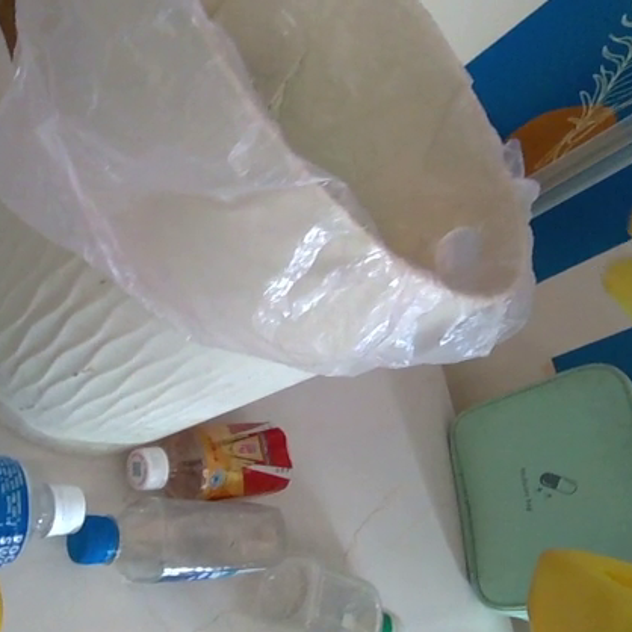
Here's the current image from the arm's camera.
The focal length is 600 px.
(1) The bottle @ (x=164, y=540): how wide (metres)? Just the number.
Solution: 0.051
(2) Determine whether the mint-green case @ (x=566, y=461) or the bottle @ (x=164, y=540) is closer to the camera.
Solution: bottle
